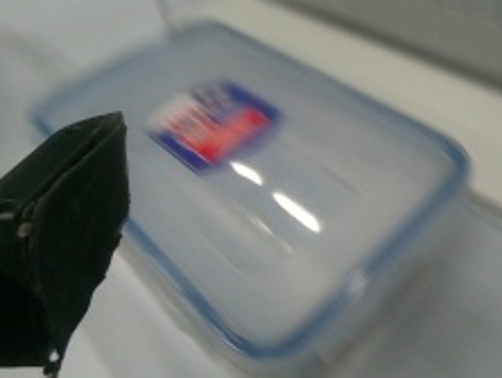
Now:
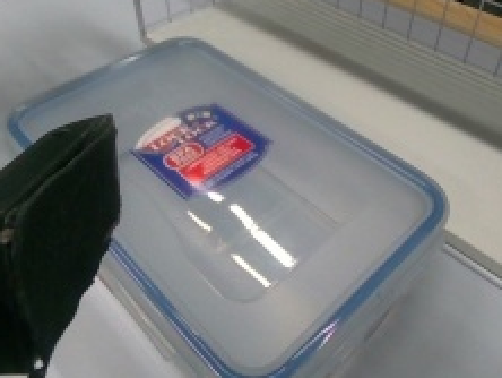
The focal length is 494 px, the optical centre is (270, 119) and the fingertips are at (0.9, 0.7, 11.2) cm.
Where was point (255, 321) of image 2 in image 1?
[271, 292]
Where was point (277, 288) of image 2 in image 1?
[292, 258]
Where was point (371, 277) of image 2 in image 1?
[390, 242]
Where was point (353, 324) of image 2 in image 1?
[370, 291]
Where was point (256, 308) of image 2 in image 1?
[272, 279]
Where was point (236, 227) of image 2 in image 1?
[251, 199]
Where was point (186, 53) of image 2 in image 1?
[204, 35]
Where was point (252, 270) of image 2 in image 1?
[268, 241]
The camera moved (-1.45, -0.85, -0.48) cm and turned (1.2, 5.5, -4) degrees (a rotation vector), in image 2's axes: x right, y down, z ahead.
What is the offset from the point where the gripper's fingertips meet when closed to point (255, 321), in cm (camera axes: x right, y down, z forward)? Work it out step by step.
Same point in image 1: (271, 292)
Lens distortion: small
Without the rotation = (271, 292) rotated by (-1.2, -5.5, 4) degrees = (211, 303)
Parallax in x = 211 - 255 = -44 px
Pixels from centre = 211 - 270 = -59 px
Depth = (focal length · move right - pixels from centre · move ahead) / parallax = (494 · (-1.45) - (-59) · (-0.48)) / (-44) = (-716.3 - 28.32) / (-44) = -744.62 / (-44) = 16.9 cm
Right of the camera = (x - centre x) · depth / focal length = (255 - 270) · 16.9 / 494 = -0.5 cm
Down from the camera = (y - centre y) · depth / focal length = (321 - 119) · 16.9 / 494 = 6.9 cm
From the fingertips = (right, down, depth) - fingertips = (-0.5, 6.9, 16.9) - (0.9, 0.7, 11.2) = (-1.4, 6.2, 5.7) cm
Between the fingers? no
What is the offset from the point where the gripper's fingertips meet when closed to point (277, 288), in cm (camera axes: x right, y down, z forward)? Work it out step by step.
Same point in image 1: (292, 258)
Lens distortion: small
Without the rotation = (292, 258) rotated by (-1.2, -5.5, 4) degrees = (234, 269)
Parallax in x = 234 - 277 = -43 px
Pixels from centre = 234 - 270 = -36 px
Depth = (focal length · move right - pixels from centre · move ahead) / parallax = (494 · (-1.45) - (-36) · (-0.48)) / (-43) = (-716.3 - 17.28) / (-43) = -733.58 / (-43) = 17.1 cm
Right of the camera = (x - centre x) · depth / focal length = (277 - 270) · 17.1 / 494 = 0.2 cm
Down from the camera = (y - centre y) · depth / focal length = (288 - 119) · 17.1 / 494 = 5.9 cm
From the fingertips = (right, down, depth) - fingertips = (0.2, 5.9, 17.1) - (0.9, 0.7, 11.2) = (-0.7, 5.2, 5.9) cm
Between the fingers? no
